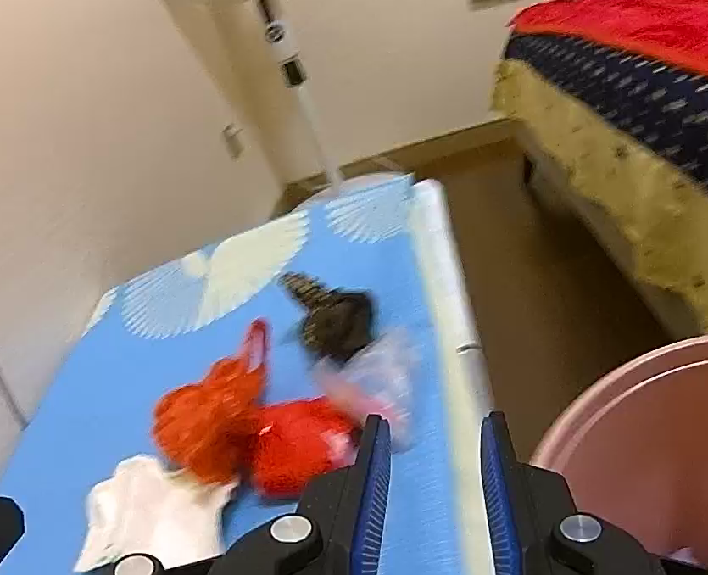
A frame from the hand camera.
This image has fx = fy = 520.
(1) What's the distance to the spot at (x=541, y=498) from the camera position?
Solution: The camera is 8.2 centimeters from the spot at (x=541, y=498).
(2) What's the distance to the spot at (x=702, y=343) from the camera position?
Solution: The camera is 26.4 centimeters from the spot at (x=702, y=343).
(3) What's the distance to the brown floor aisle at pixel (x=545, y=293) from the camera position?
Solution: The camera is 95.1 centimeters from the brown floor aisle at pixel (x=545, y=293).
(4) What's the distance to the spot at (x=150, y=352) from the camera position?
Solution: The camera is 51.5 centimeters from the spot at (x=150, y=352).
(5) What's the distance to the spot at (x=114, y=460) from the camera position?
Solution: The camera is 38.6 centimeters from the spot at (x=114, y=460).
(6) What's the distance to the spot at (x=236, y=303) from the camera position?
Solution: The camera is 52.8 centimeters from the spot at (x=236, y=303).
